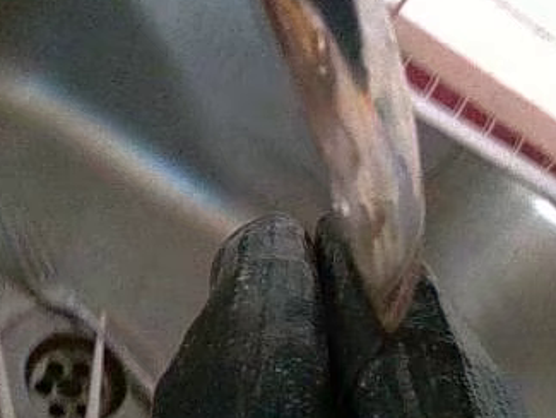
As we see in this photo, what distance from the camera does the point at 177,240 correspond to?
412mm

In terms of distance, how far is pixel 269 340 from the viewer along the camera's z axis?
65 mm

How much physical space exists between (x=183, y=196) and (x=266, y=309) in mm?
356

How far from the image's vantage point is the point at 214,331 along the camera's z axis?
0.068 metres

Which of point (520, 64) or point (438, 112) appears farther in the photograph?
point (520, 64)

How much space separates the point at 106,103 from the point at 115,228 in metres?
0.075

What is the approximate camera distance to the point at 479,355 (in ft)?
0.217

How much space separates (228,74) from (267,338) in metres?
0.325

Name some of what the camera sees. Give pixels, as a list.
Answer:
- metal spoon (310, 23)

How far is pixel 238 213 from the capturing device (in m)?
0.424

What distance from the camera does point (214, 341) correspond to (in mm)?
66

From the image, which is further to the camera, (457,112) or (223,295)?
(457,112)

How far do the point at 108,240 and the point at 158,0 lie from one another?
136mm

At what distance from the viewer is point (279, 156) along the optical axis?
400 mm

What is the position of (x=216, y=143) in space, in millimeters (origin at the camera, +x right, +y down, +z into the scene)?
(-37, -39, 403)

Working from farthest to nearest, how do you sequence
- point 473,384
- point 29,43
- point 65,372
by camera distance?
1. point 29,43
2. point 65,372
3. point 473,384

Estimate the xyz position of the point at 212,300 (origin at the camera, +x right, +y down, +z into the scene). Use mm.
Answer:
(-7, 10, 74)

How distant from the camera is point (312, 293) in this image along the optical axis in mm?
74
